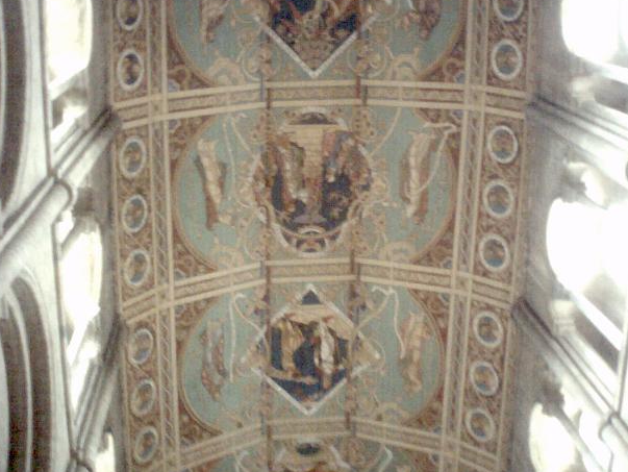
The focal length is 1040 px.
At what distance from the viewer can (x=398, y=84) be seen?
12346 mm

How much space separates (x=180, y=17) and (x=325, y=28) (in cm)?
174

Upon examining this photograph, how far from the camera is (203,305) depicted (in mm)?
12915

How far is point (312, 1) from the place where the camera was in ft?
39.8

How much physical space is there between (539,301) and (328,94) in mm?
3528

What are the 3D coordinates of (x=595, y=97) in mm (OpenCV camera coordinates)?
(2679, -1320, 9913)

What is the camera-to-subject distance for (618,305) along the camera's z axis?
31.8 feet

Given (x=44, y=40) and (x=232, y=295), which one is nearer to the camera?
(x=44, y=40)

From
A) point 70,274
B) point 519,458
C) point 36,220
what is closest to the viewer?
point 36,220

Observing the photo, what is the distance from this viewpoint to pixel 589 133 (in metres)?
9.54

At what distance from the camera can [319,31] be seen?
1230cm

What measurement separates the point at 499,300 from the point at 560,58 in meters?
3.11

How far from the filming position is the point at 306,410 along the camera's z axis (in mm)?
13922

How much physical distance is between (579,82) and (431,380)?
4880 millimetres

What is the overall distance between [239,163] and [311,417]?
3.67 m

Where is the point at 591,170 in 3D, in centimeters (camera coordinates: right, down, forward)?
(267, -63, 1004)

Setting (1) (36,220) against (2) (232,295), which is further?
(2) (232,295)

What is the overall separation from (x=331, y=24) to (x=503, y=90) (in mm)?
2191

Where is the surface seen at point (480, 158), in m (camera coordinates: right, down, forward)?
(1.94, -0.90, 12.12)

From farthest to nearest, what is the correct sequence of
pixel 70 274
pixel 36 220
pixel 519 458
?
1. pixel 519 458
2. pixel 70 274
3. pixel 36 220

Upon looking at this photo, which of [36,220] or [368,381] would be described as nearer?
[36,220]

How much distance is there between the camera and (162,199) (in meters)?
12.2

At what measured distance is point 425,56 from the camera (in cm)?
1214
